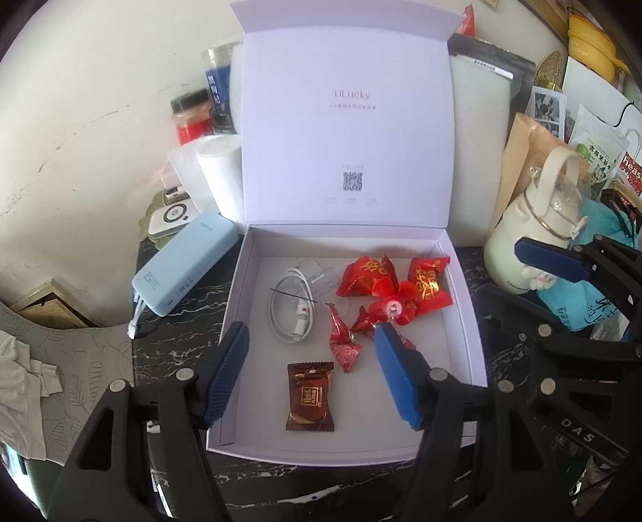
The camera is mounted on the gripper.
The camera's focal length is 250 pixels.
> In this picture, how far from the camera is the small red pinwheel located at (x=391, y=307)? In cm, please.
22.0 centimetres
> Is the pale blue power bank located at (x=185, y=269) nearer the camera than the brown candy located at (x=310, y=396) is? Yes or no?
no
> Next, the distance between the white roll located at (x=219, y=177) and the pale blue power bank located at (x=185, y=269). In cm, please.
11.4 centimetres
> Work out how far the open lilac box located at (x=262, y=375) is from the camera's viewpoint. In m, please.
0.217 metres
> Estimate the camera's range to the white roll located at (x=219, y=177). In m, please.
0.247 metres
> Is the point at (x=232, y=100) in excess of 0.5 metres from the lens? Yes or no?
no
